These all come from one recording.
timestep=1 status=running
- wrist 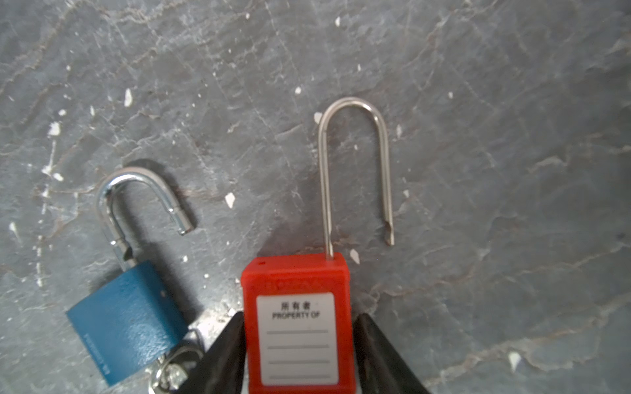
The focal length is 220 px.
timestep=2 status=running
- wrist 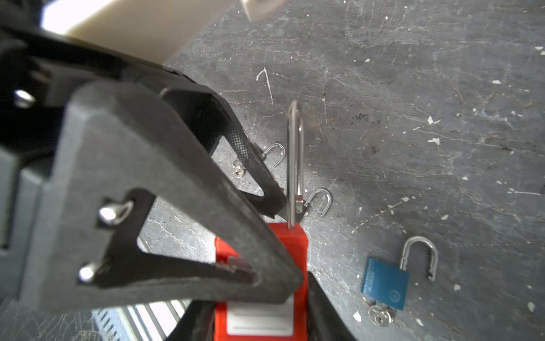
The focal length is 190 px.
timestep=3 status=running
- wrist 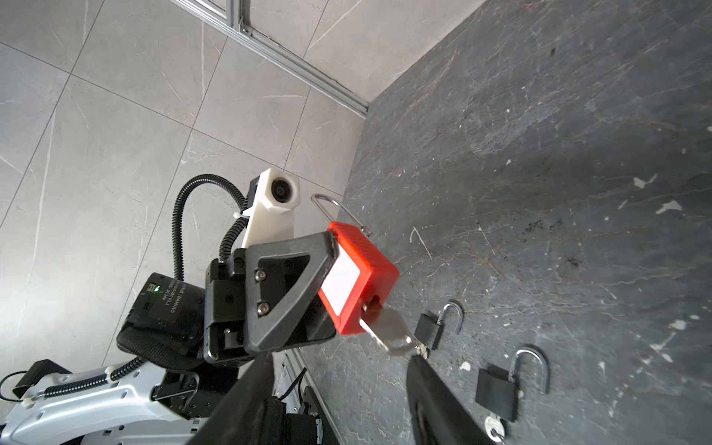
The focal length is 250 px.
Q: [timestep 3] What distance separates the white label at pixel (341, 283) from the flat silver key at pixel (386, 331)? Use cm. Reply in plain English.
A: Between the white label at pixel (341, 283) and the flat silver key at pixel (386, 331), the distance is 3.1 centimetres.
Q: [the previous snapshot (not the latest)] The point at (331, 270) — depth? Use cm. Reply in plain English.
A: In camera coordinates, the point at (331, 270) has a depth of 22.0 centimetres.
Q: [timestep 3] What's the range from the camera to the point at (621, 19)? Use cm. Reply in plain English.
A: In camera coordinates, the point at (621, 19) has a depth of 23.0 centimetres.
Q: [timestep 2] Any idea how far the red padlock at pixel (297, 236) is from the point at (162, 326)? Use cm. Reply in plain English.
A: Measured in 3D, the distance from the red padlock at pixel (297, 236) to the point at (162, 326) is 29.8 centimetres.
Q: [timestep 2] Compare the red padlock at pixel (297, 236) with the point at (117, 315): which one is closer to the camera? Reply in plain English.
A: Looking at the red padlock at pixel (297, 236) and the point at (117, 315), the camera sits closer to the red padlock at pixel (297, 236).
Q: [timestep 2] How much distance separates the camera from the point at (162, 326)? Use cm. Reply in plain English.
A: From the look of it, the point at (162, 326) is 26.4 centimetres from the camera.
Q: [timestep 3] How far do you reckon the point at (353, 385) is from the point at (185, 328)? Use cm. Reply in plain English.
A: Between the point at (353, 385) and the point at (185, 328), the distance is 30.9 centimetres.
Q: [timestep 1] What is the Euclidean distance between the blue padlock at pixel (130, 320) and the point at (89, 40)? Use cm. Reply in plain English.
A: The blue padlock at pixel (130, 320) and the point at (89, 40) sit about 11.4 centimetres from each other.
